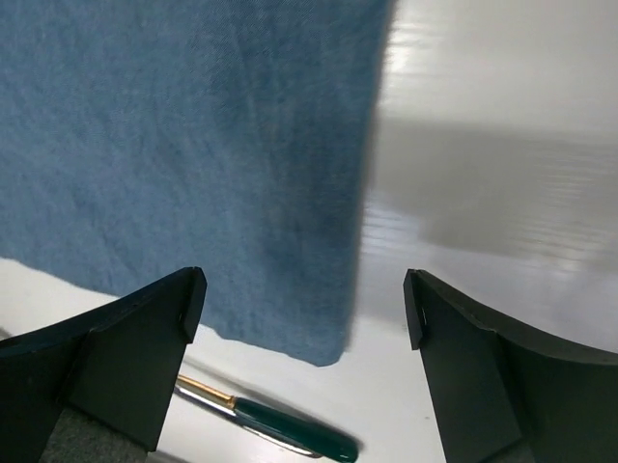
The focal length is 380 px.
Compared with pixel <397, 19>, is pixel <537, 339> closer to the camera? (yes/no)
Yes
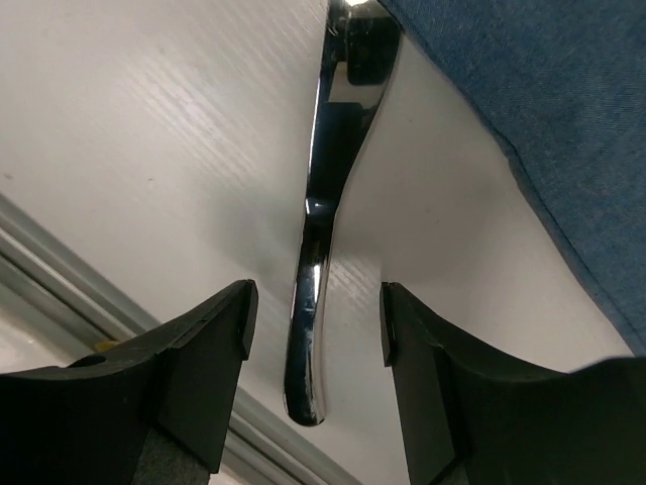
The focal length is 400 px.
Compared with pixel <572, 57>, is pixel <418, 265> closer to the camera? (yes/no)
No
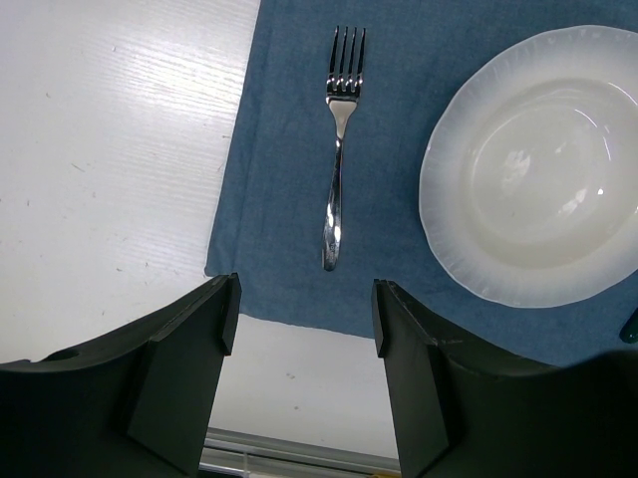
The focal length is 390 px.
Compared with pixel <546, 460>, is pixel <278, 59> closer to the camera? (yes/no)
No
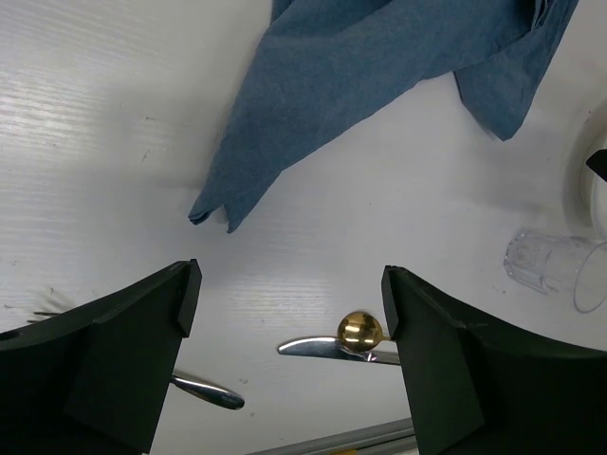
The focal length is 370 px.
Compared with pixel <18, 311>, is pixel <482, 214> closer to the camera? (yes/no)
No
